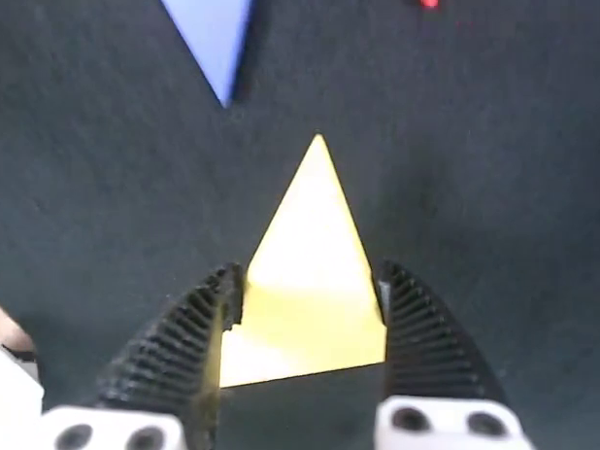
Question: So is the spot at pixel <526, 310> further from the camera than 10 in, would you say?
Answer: No.

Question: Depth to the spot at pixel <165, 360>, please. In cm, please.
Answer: About 9.1 cm.

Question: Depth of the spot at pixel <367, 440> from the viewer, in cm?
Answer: About 23.9 cm.

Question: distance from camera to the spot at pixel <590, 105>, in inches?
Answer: About 6.2 in.

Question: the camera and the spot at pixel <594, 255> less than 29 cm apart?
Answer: Yes.

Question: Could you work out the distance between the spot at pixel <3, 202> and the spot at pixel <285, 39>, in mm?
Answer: About 127 mm.

